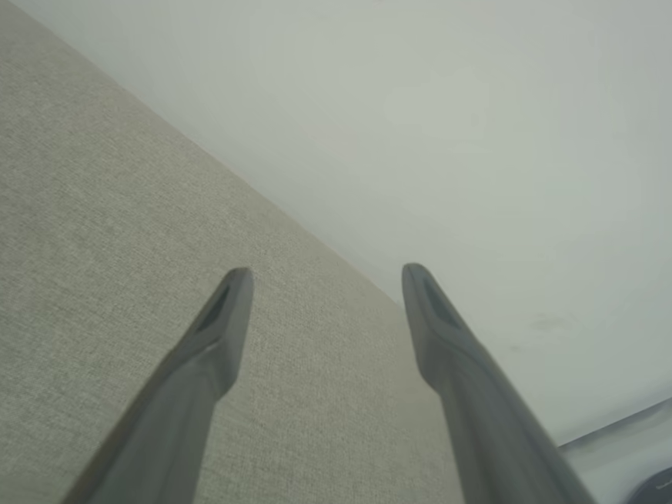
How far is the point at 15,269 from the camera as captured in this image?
0.624 ft

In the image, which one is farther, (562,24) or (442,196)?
(442,196)

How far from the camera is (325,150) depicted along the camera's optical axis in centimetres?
60.6

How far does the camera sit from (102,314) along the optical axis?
20.8 cm

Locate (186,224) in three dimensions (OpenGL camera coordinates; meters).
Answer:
(-0.120, 0.022, -0.305)

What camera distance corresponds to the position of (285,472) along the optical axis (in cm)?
22.9

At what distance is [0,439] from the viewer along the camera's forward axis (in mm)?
148

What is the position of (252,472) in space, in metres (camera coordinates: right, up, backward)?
(-0.048, -0.126, -0.214)

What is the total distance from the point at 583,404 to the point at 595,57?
36.01 inches

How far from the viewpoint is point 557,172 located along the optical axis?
2.095 feet

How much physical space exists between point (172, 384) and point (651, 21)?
29.57 inches

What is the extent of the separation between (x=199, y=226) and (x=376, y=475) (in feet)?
0.788

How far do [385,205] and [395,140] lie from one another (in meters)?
0.114

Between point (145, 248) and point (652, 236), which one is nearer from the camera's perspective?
point (145, 248)

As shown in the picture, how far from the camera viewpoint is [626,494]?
3.242ft

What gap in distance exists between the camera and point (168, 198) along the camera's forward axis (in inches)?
12.25

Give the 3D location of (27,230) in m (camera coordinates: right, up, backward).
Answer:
(-0.170, 0.012, -0.207)

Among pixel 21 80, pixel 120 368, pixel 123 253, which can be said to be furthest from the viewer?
pixel 21 80

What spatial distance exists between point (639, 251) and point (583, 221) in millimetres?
165

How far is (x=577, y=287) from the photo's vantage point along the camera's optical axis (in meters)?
0.782

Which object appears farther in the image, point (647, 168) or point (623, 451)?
point (623, 451)

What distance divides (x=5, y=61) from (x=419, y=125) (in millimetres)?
495

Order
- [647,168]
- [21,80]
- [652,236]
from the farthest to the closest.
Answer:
[652,236], [647,168], [21,80]
